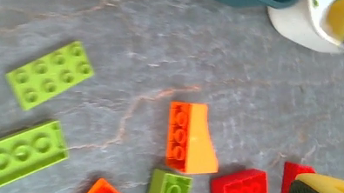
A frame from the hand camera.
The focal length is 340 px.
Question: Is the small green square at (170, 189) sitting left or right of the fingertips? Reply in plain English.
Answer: From the hand's current position, the small green square at (170, 189) is to the right.

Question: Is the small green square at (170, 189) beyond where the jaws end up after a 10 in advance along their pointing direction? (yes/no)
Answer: no

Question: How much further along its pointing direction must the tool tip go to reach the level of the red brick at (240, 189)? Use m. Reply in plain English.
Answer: Counting only the direction the gripper points, the red brick at (240, 189) is ahead of the jaw tips by 0.194 m.

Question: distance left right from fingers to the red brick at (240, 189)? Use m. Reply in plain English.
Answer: Compared with the fingertips, the red brick at (240, 189) sits off to the side by 0.108 m right.

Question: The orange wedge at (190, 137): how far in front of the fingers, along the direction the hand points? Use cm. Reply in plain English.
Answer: The forward distance from the fingertips along the approach axis to the orange wedge at (190, 137) is 17.9 cm.

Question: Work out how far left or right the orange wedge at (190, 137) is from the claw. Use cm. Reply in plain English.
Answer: With respect to the gripper tips, the lateral displacement of the orange wedge at (190, 137) is 4.7 cm right.

